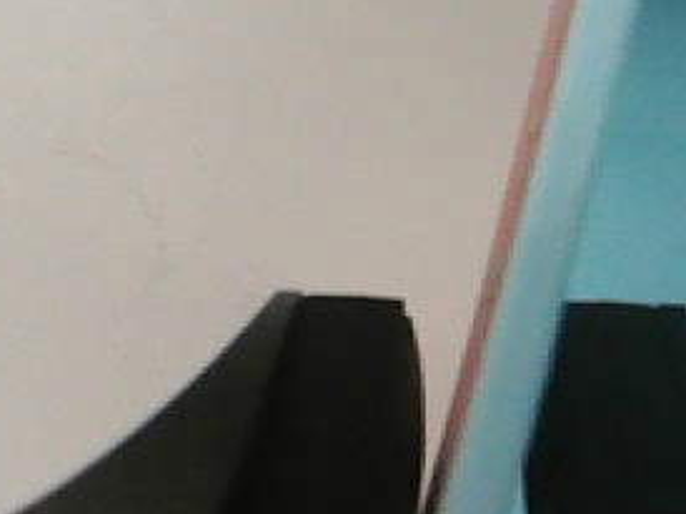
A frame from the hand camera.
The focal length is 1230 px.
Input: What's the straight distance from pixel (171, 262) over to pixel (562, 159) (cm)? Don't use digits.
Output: twenty-two centimetres
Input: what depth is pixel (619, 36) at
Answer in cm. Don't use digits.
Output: ten centimetres
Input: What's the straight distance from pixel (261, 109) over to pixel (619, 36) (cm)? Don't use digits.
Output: twenty-two centimetres
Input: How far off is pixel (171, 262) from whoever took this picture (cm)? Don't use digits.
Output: thirty-one centimetres
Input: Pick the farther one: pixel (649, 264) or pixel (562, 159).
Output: pixel (649, 264)
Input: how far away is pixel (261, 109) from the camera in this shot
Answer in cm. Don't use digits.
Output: thirty-two centimetres
